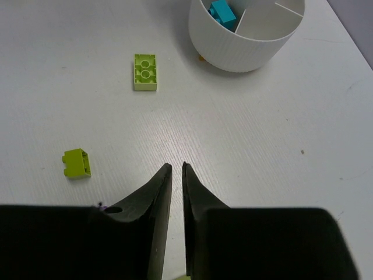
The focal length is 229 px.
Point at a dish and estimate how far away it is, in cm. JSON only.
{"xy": [239, 49], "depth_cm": 28.9}
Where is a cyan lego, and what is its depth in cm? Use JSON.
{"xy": [223, 12], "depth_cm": 27.8}
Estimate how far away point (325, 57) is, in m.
0.405
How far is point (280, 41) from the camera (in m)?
0.282
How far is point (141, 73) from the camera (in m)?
0.318
